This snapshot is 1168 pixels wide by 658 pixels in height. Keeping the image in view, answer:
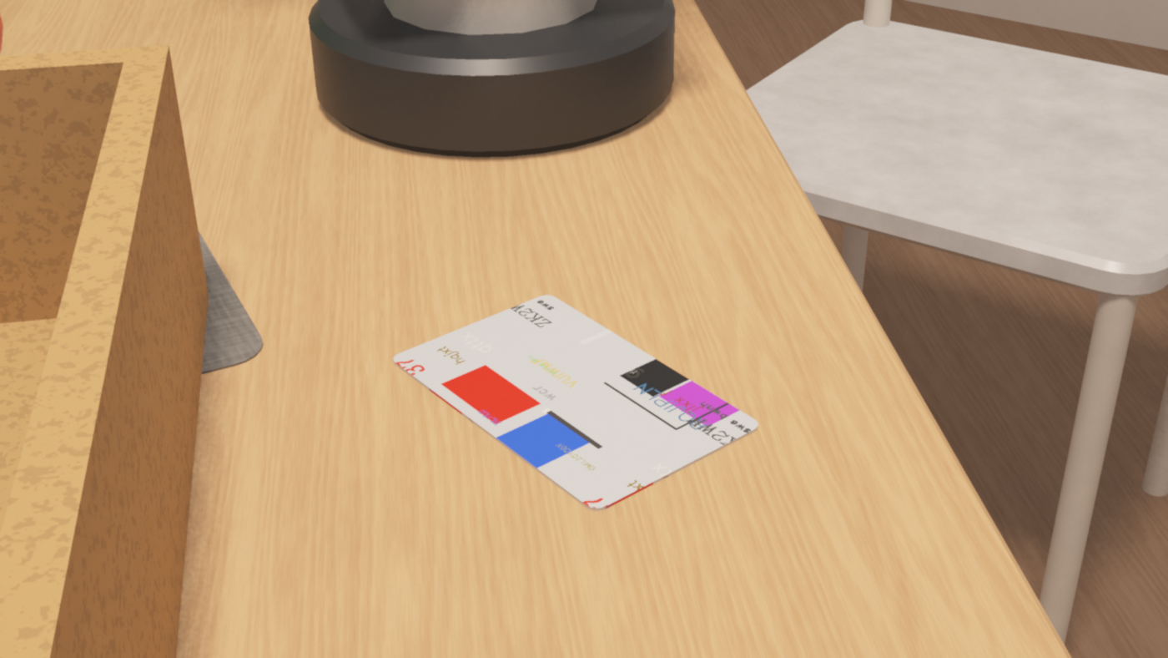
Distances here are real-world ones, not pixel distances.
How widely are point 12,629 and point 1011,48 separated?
57.05 inches

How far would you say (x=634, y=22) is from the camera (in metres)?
0.517

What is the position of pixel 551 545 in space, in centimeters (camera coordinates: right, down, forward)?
(-0.7, 4.8, 32.8)

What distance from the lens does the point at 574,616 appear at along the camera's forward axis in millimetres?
308

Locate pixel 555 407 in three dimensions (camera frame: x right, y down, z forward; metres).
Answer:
(-0.007, 0.020, 0.373)

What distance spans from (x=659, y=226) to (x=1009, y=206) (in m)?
0.813

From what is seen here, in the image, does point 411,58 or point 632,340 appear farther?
point 411,58

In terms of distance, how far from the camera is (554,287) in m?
0.428

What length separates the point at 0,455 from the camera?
353 mm

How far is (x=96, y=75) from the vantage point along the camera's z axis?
37.5 centimetres

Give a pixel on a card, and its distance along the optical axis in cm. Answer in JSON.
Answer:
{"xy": [575, 400], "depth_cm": 37.6}

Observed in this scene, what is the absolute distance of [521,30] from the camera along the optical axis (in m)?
0.509

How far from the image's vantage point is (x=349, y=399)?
37.9cm

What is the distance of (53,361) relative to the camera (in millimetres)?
253

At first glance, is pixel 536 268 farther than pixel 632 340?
Yes

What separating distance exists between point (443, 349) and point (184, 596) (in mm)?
108

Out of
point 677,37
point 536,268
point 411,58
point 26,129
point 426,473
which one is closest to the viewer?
point 426,473

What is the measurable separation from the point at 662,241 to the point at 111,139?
0.580 ft
